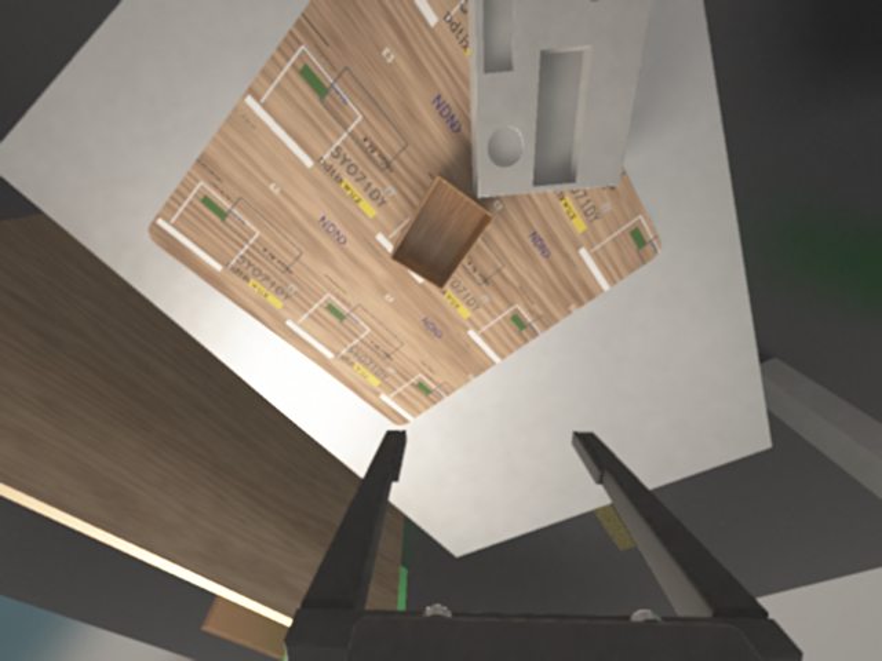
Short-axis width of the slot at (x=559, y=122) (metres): 0.040
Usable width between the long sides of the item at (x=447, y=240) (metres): 0.064
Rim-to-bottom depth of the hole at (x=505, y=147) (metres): 0.004
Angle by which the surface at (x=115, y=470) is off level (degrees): 90
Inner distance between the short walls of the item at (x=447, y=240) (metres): 0.091
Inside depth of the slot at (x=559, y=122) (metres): 0.016
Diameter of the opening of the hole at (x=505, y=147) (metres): 0.032
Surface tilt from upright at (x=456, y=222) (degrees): 90
